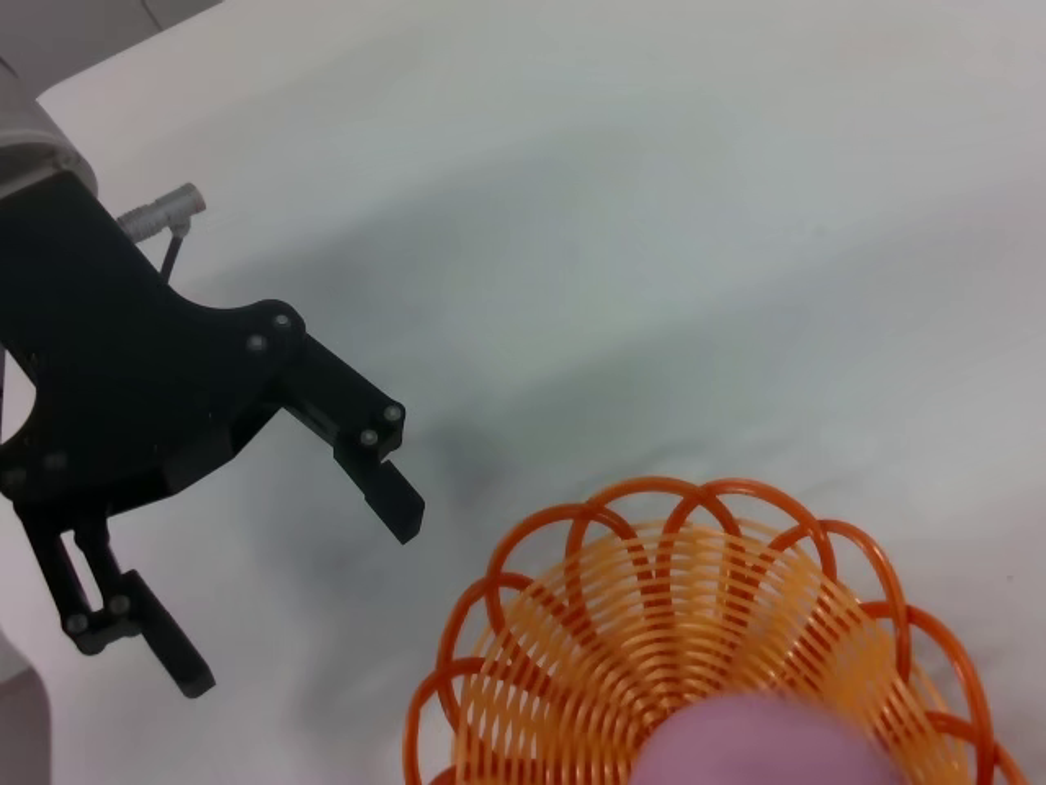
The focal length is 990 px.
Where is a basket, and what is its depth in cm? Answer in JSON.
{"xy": [659, 617], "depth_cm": 26.0}
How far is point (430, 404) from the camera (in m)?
0.36
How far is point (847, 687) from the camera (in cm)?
23.0
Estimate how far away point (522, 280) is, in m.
0.38
